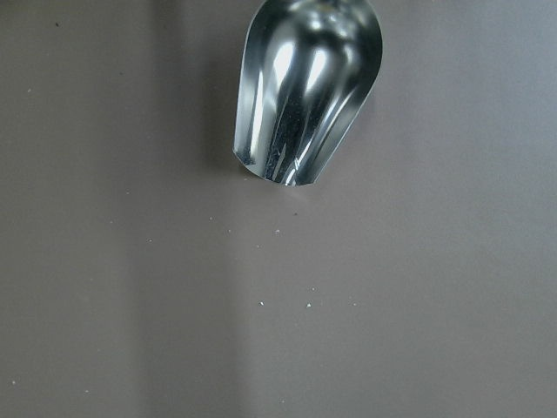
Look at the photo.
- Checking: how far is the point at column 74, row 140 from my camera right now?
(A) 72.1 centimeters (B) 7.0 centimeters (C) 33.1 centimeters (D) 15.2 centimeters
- (C) 33.1 centimeters
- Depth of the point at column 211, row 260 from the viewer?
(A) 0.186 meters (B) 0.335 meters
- (B) 0.335 meters
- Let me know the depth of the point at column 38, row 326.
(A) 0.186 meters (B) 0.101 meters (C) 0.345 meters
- (C) 0.345 meters
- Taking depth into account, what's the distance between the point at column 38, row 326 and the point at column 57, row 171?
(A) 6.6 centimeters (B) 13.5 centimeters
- (B) 13.5 centimeters
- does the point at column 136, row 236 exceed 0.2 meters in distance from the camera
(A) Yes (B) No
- (A) Yes
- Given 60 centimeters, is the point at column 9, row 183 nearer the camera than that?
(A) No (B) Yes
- (B) Yes
